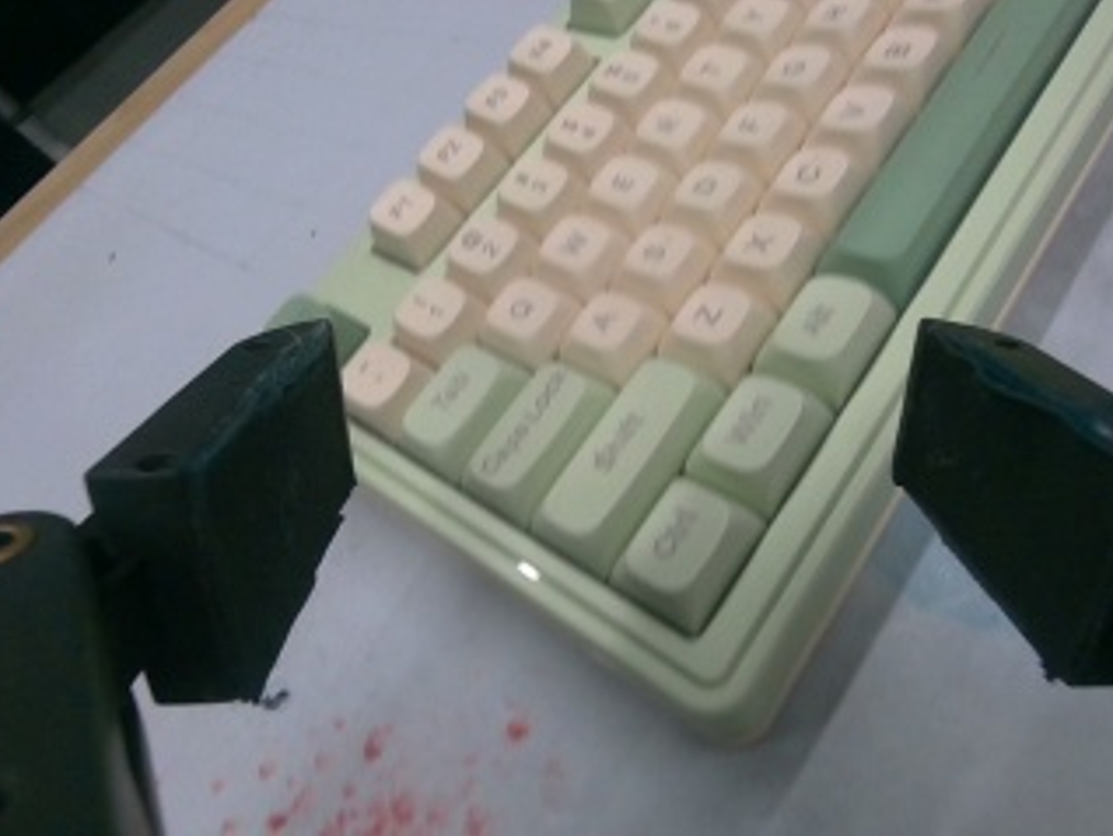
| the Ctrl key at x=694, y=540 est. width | 1.6 centimetres. |
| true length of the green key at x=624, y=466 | 3.9 centimetres. |
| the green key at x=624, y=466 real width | 1.7 centimetres. |
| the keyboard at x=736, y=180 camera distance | 15.8 centimetres. |
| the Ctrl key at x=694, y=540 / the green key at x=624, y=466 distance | 1.9 centimetres. |
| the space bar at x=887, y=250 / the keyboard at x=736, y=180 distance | 3.6 centimetres. |
